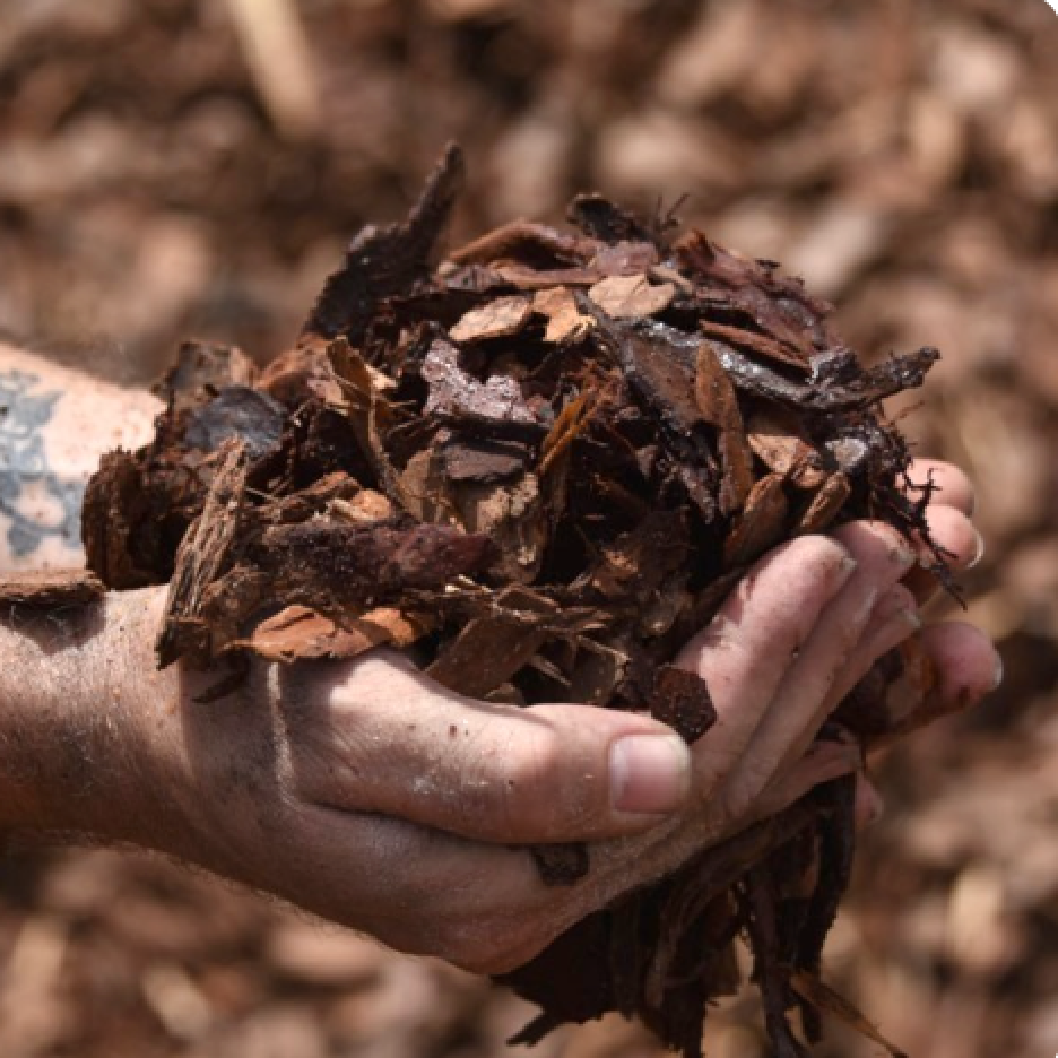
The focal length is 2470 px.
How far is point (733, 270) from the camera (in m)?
0.53
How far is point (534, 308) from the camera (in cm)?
50.6
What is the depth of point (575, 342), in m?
0.49
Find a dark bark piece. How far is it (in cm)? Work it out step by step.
Position in the image: (204, 564)
Edge pixels: (163, 668), (240, 444)
Span in pixels = sqrt((240 - 163)^2 + (668 - 444)^2) = 237 px
Actual span ≈ 4.4 cm
Depth = focal length * actual span / span in pixels = 2470 * 4.4 / 237 = 45.9 cm
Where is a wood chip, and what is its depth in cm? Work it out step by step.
Position in the image: (631, 297)
Edge pixels: (588, 295), (672, 297)
Span in pixels = sqrt((672 - 588)^2 + (297 - 295)^2) = 84 px
Actual span ≈ 1.7 cm
Depth = focal length * actual span / span in pixels = 2470 * 1.7 / 84 = 50.0 cm
